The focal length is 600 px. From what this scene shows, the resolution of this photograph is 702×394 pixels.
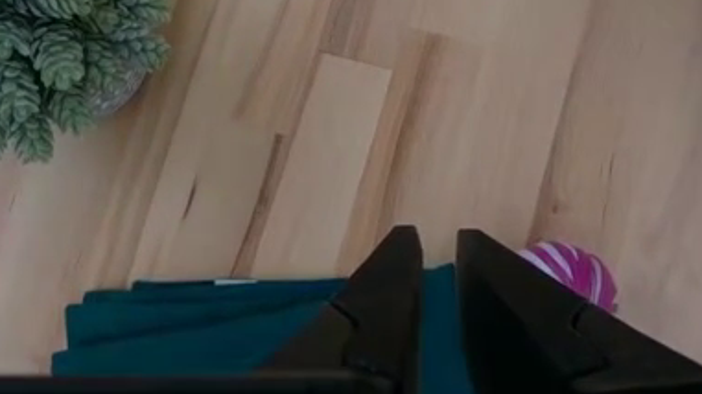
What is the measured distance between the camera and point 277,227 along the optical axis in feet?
1.095

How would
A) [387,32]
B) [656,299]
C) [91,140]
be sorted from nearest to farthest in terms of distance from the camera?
1. [656,299]
2. [387,32]
3. [91,140]

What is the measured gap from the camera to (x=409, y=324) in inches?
3.07

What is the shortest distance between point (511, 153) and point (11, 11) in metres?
0.242

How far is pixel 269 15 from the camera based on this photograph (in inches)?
13.58

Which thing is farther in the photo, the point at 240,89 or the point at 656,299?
the point at 240,89

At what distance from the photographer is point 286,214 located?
33.3 cm

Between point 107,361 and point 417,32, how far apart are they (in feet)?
0.800

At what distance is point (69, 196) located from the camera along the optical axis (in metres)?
0.358

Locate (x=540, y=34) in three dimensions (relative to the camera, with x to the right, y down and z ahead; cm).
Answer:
(10.4, -8.9, 31.5)

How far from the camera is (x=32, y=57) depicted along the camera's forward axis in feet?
0.830

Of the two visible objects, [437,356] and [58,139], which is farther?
[58,139]

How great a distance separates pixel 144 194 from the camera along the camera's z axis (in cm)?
35.0

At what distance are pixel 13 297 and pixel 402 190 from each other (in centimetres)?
23.4

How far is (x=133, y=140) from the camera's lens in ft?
1.160

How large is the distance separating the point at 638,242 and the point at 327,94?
0.183 metres

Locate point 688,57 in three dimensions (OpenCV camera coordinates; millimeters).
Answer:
(178, -73, 300)

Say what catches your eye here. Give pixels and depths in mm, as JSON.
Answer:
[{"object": "folded dark green cloth", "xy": [212, 328], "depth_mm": 322}]
